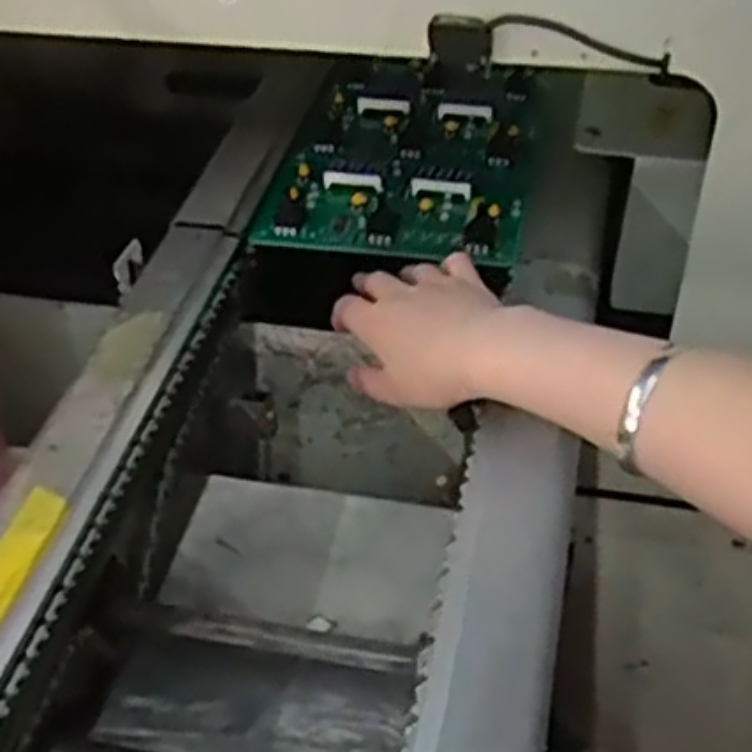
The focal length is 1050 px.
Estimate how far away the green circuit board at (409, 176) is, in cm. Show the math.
Opposite edges: (263, 194), (527, 192)
Real span ~ 17.7 cm
Span in the image = sqrt((527 - 263)**2 + (194 - 192)**2) = 264 px
Distance = focal length * real span / span in the image = 1050 * 17.7 / 264 = 70.4 cm
